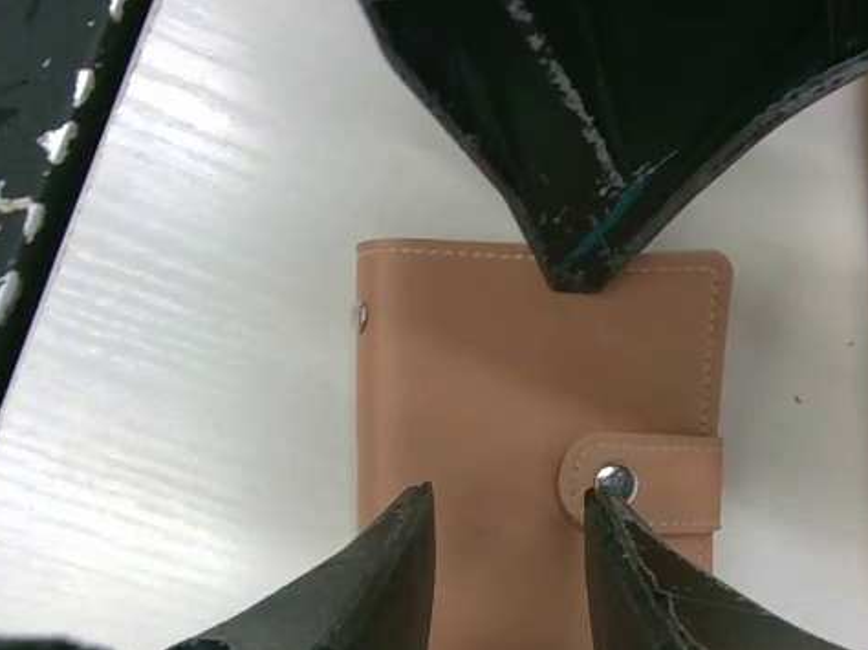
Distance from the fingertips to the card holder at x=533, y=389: 3 cm.
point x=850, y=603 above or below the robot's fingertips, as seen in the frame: Below.
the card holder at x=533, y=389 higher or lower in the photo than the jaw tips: Higher.
